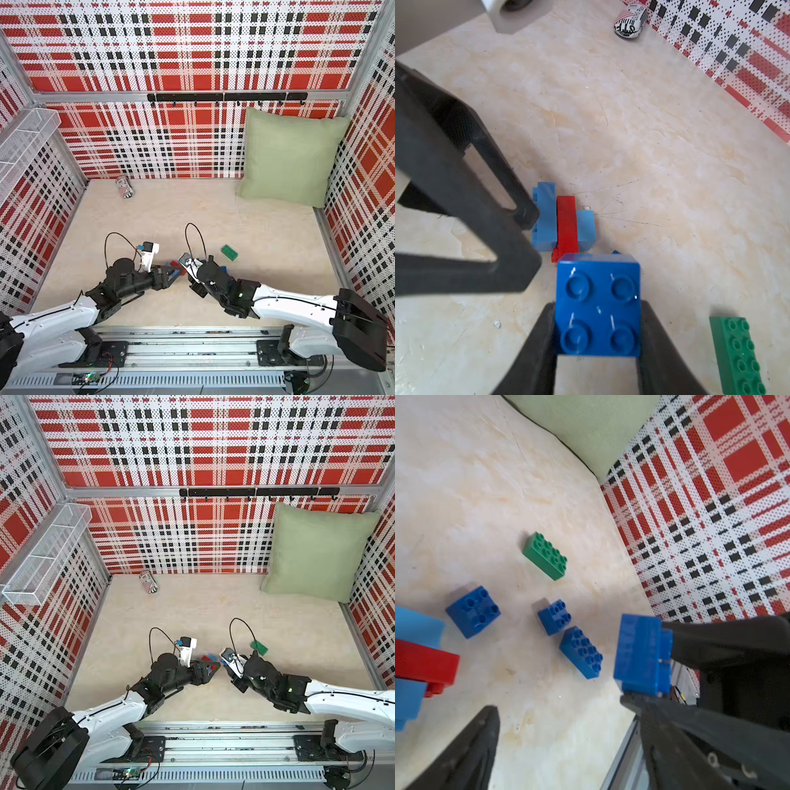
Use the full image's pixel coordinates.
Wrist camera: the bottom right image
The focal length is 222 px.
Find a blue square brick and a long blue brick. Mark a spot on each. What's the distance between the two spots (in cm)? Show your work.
Blue square brick: pixel (640, 655), depth ≈ 10.4 cm
Long blue brick: pixel (581, 653), depth ≈ 28.1 cm
Difference in the image plane ≈ 5.0 cm
Depth difference = 28.1 - 10.4 = 17.7 cm
Total distance = √(difference in the image plane² + depth difference²) = √(5.0² + 17.7²) = 18.4 cm
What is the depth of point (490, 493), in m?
0.291
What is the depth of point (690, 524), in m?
0.637
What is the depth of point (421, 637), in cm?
14.4
